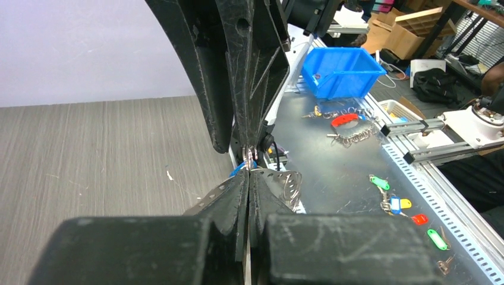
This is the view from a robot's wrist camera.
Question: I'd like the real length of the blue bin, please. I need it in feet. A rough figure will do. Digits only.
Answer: 1

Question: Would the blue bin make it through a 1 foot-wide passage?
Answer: yes

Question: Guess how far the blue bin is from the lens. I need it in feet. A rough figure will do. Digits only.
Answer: 3

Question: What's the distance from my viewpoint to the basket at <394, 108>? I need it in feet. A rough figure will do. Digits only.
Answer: 6

